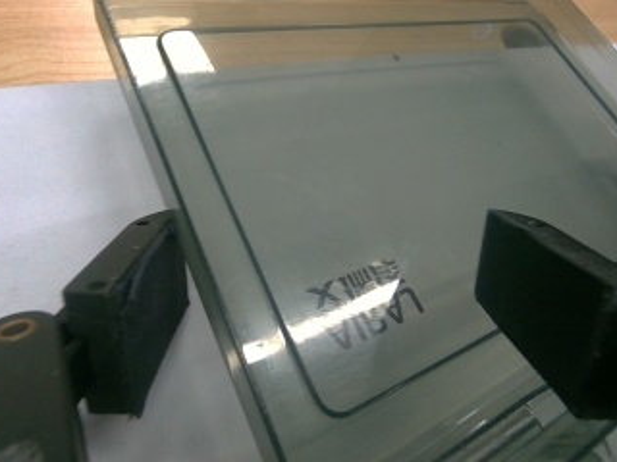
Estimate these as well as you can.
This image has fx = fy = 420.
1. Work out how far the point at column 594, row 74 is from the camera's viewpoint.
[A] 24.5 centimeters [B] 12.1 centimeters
A
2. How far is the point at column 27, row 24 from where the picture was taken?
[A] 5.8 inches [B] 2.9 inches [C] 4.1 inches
A
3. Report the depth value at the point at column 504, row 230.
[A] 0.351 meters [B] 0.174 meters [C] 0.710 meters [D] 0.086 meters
D
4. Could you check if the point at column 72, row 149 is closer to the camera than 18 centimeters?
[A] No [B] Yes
B
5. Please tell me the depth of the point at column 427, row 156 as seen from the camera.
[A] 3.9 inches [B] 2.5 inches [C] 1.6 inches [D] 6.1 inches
D
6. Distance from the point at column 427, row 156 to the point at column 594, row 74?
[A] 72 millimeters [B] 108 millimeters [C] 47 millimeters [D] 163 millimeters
D
